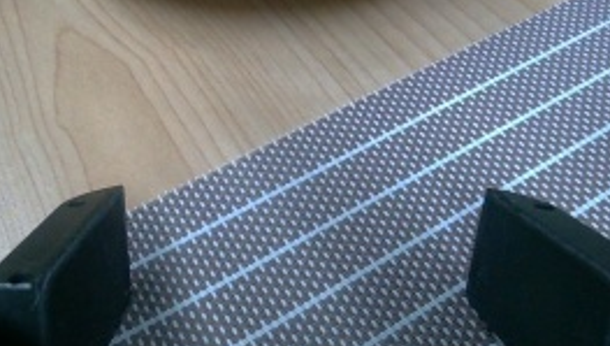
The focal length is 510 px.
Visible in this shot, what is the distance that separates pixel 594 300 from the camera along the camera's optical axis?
66 mm

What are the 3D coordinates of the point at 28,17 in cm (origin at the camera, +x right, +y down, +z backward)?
(-7.9, -4.5, -13.9)

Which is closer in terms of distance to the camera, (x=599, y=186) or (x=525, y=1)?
(x=599, y=186)

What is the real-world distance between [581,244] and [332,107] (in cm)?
7.1

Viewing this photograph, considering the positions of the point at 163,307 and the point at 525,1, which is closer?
the point at 163,307

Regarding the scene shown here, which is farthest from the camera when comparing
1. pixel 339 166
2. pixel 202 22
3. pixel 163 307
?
pixel 202 22

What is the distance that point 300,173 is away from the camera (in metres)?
0.118

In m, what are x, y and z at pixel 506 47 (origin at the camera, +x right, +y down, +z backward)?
(0.054, -0.034, -0.145)

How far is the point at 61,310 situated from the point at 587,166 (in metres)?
0.118

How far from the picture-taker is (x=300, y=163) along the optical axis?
0.120m

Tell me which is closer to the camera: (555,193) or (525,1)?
(555,193)

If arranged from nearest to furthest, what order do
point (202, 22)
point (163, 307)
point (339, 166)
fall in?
point (163, 307)
point (339, 166)
point (202, 22)

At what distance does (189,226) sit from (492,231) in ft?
0.199

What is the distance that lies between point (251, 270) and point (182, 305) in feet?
0.052

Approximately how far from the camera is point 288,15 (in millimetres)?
146

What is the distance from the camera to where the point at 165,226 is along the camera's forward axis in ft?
0.354

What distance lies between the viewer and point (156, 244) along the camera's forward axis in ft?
0.346

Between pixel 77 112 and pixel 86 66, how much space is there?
0.016 meters

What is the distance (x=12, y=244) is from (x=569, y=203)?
4.88 inches

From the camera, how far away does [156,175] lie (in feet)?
0.377

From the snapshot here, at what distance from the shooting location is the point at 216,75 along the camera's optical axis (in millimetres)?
132

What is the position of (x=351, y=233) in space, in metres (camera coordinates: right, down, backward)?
(0.010, 0.013, -0.111)

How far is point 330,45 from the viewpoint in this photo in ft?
0.462
